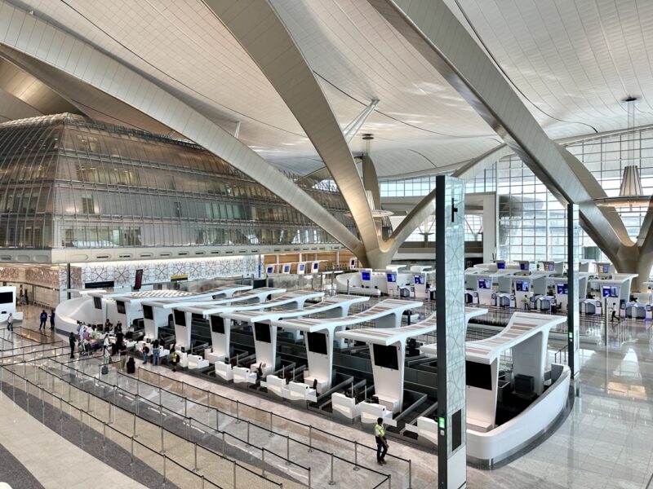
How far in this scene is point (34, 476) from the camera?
8266mm

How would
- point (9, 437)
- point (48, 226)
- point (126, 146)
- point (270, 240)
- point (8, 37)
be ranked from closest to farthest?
point (9, 437) → point (8, 37) → point (48, 226) → point (126, 146) → point (270, 240)

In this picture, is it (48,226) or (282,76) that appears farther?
(48,226)

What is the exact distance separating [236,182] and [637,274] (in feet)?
108

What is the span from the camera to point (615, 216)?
3900 centimetres

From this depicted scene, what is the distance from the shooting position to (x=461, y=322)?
8.08 m

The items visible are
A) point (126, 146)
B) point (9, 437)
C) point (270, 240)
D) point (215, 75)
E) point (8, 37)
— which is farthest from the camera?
point (270, 240)

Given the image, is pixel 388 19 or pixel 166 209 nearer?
pixel 388 19

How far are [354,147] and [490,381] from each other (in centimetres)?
3689

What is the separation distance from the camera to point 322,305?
19047mm

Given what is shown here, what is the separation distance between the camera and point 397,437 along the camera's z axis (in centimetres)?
1066

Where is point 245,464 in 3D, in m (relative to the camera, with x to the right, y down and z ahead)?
(-1.58, 4.29, 9.06)

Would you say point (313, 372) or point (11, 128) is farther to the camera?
point (11, 128)

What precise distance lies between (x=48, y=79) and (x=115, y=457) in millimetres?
27613

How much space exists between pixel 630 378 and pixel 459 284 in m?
10.3

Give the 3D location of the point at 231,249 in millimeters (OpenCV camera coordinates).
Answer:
(-8200, 458, 40219)

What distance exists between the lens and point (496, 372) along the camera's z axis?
10828 mm

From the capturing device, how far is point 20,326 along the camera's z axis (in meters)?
25.3

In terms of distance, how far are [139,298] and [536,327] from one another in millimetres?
16219

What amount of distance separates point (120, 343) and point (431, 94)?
20.1 meters

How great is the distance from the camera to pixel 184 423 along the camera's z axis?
10.9m

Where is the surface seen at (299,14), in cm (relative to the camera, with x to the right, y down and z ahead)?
(-108, -938, 1897)

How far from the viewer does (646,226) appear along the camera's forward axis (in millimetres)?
34031
